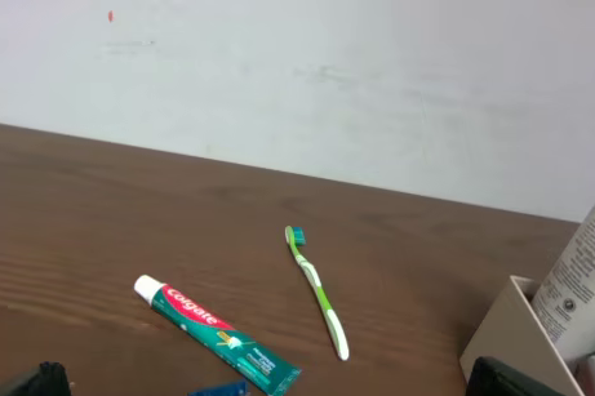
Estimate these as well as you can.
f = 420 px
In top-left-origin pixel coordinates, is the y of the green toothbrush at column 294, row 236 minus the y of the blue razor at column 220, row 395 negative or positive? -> Negative.
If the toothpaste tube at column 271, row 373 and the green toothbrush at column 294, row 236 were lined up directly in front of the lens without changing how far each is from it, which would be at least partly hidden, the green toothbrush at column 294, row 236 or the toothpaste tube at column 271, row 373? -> The green toothbrush.
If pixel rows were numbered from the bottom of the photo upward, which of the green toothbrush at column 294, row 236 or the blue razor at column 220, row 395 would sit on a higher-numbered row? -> The green toothbrush.
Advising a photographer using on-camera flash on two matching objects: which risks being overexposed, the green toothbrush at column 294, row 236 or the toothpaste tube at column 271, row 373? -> The toothpaste tube.
